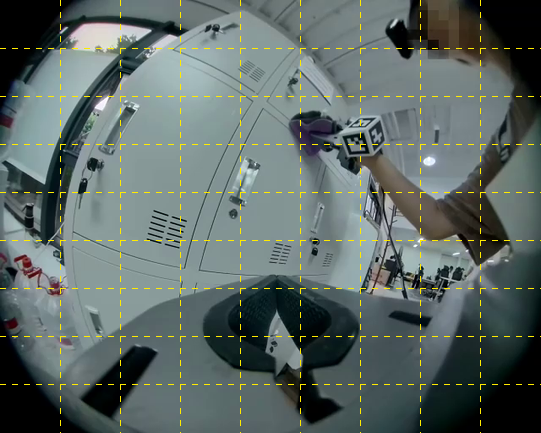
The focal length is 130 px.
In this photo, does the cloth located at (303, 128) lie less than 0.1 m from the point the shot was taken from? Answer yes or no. no
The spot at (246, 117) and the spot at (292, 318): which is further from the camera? the spot at (246, 117)
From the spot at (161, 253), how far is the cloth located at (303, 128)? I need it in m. 0.465 m
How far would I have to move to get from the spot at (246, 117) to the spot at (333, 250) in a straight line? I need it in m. 0.598 m
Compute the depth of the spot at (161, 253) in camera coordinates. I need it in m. 0.198 m
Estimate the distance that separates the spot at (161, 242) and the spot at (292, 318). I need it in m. 0.258 m
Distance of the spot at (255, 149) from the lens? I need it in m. 0.282 m
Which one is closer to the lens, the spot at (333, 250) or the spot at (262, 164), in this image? the spot at (262, 164)
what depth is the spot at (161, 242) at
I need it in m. 0.198 m
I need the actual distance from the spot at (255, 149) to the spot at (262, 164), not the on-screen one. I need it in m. 0.040 m
